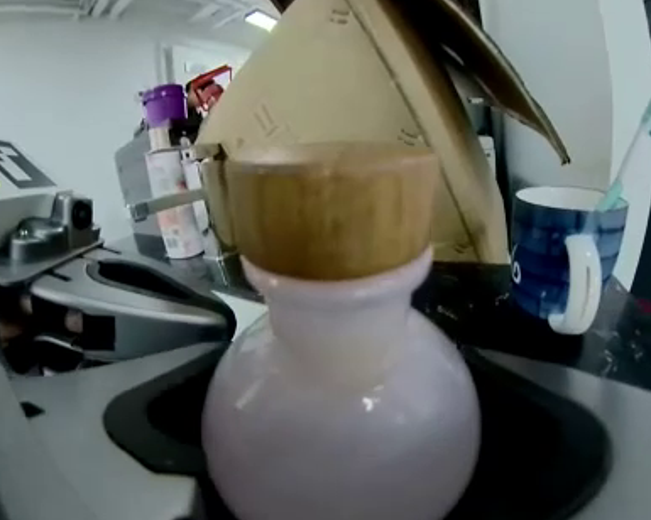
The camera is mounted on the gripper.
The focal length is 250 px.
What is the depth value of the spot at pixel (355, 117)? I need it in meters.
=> about 0.215m
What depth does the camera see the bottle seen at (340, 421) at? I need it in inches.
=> about 2.7in
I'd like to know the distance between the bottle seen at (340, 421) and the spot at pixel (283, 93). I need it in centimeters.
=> about 28.2cm
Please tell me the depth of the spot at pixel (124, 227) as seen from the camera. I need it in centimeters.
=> about 189.6cm
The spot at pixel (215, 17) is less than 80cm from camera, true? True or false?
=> false
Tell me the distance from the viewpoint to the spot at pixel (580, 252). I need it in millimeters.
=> about 94mm
